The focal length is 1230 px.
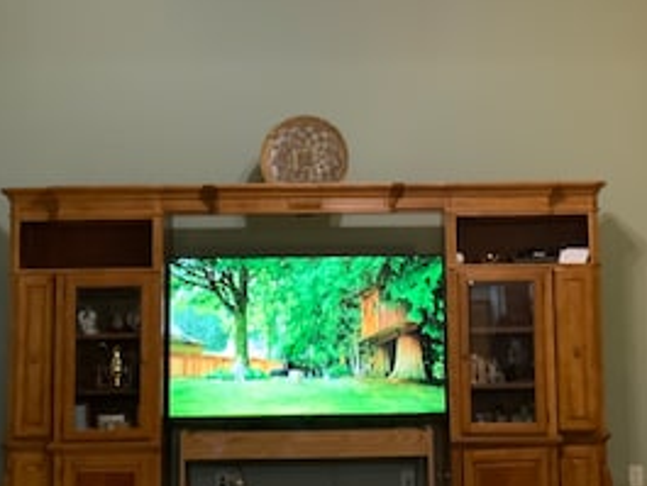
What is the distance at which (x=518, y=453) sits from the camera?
6101 millimetres

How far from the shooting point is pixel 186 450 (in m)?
6.08

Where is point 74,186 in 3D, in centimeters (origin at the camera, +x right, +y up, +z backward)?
(-124, 28, -611)

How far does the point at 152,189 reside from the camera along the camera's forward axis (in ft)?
19.9

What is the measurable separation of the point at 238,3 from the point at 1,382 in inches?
95.6

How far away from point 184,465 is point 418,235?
5.71 feet

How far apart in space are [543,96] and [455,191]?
3.42 ft

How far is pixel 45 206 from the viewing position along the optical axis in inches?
240

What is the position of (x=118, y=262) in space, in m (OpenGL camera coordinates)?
(-1.08, -0.10, -6.54)

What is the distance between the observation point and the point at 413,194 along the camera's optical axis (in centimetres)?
612

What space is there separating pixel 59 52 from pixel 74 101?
284 mm

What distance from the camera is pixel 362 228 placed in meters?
6.69

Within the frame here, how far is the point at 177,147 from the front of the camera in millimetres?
6744

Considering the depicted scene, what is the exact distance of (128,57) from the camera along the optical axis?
22.2 ft

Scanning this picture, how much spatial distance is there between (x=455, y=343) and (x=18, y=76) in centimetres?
280

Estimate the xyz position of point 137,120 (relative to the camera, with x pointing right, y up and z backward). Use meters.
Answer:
(-1.02, 0.68, -6.75)

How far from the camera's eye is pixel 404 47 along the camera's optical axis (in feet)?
22.2

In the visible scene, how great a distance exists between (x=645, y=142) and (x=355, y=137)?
63.7 inches
